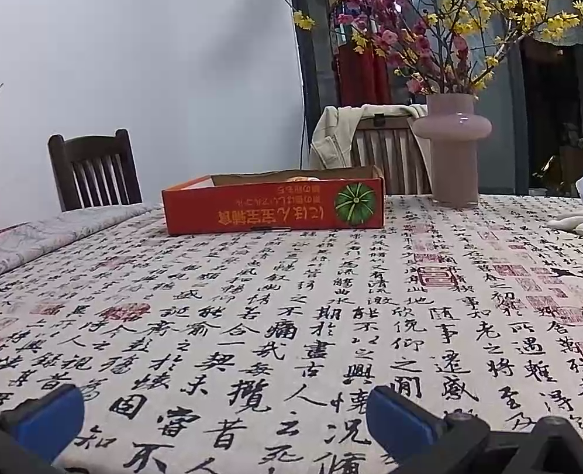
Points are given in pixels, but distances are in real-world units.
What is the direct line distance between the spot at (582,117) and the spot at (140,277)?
In the real scene, the spot at (582,117) and the spot at (140,277) are separated by 426.8 centimetres, point to point.
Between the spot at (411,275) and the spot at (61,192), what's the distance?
Measured point to point, the spot at (411,275) and the spot at (61,192) are 107.2 centimetres apart.
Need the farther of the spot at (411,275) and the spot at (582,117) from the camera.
From the camera's viewpoint, the farther of the spot at (411,275) and the spot at (582,117) is the spot at (582,117).
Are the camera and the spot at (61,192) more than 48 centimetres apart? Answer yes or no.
Yes.
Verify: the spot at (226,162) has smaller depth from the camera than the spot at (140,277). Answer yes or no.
No.
